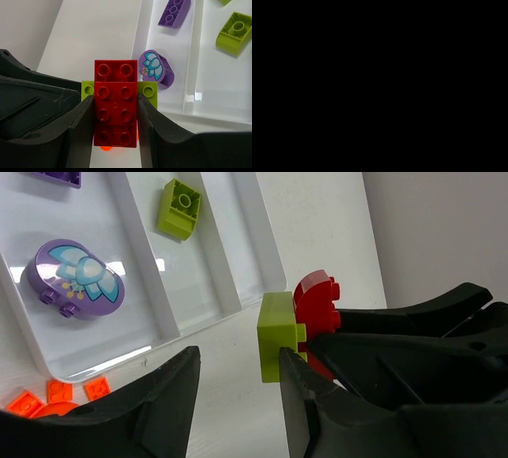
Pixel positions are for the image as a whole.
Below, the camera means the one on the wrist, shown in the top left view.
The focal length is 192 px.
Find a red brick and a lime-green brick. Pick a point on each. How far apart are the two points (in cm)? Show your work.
Red brick: pixel (115, 103), depth ≈ 13.5 cm
Lime-green brick: pixel (148, 90), depth ≈ 15.2 cm
Gap across the image ≈ 2.7 cm
Depth gap = 15.2 - 13.5 = 1.7 cm
Straight-line distance = √(gap across the image² + depth gap²) = √(2.7² + 1.7²) = 3.2 cm
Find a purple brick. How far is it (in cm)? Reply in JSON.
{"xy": [174, 8], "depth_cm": 31.9}
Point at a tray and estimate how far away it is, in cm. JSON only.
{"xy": [209, 118], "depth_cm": 24.9}
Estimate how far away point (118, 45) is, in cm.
41.9
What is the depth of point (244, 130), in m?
0.23
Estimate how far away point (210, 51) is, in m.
0.28
